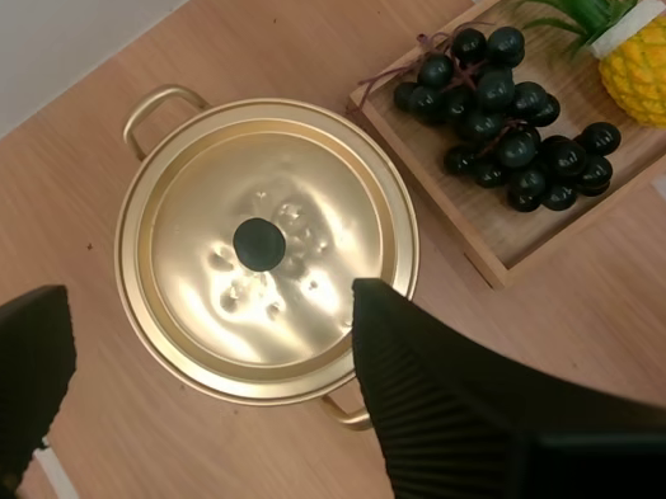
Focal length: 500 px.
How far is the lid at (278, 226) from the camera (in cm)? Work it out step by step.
Actual size ~ 17.1 cm
Opposite edges: (173, 371), (353, 125)
Size in the image = sqrt((353 - 173)**2 + (371 - 125)**2) = 305 px
Distance from the camera = focal length * actual size / size in the image = 500 * 17.1 / 305 = 28.0 cm
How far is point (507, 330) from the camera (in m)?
0.32
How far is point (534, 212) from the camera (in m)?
0.33
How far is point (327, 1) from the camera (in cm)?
38.0
